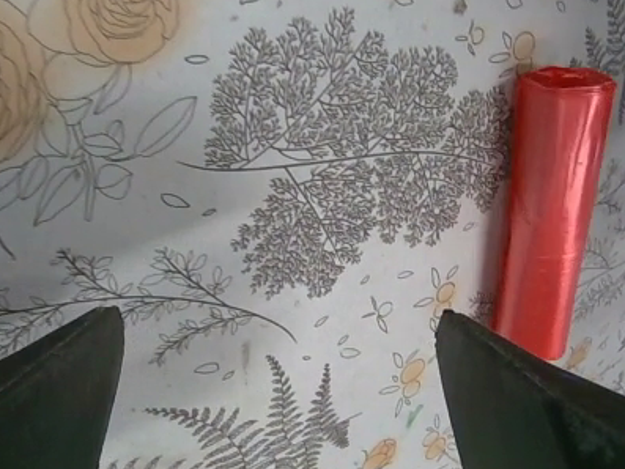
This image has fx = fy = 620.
**Say the depth of the roll located at 553,205.
(A) 18.1in (B) 4.4in (C) 8.9in**
C

**what's the gap in depth from the point at 41,258 to the point at 343,169
(A) 1.7in (B) 3.1in**
A

**How far does the camera sit from the point at 207,51?
(A) 57.1in (B) 12.8in (C) 27.0in (D) 6.1in**
D

**What depth would a depth sensor at the camera report for the point at 133,321?
(A) 6.8in (B) 11.9in (C) 2.2in (D) 3.8in**
A

